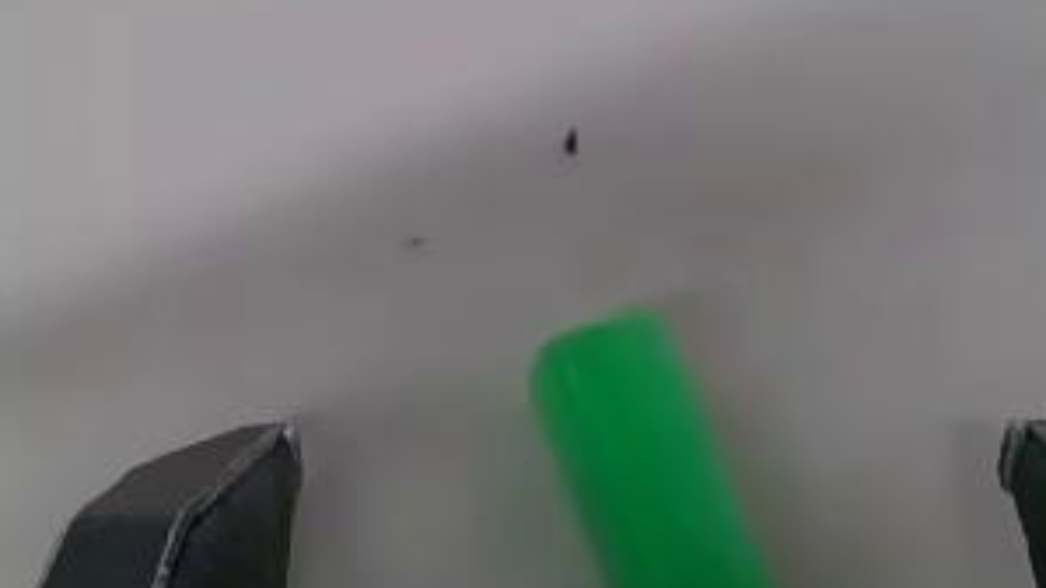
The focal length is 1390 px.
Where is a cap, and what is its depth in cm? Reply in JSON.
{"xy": [673, 537], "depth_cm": 9.8}
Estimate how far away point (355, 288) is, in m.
0.118
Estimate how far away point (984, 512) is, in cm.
11.1
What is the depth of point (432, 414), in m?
0.114
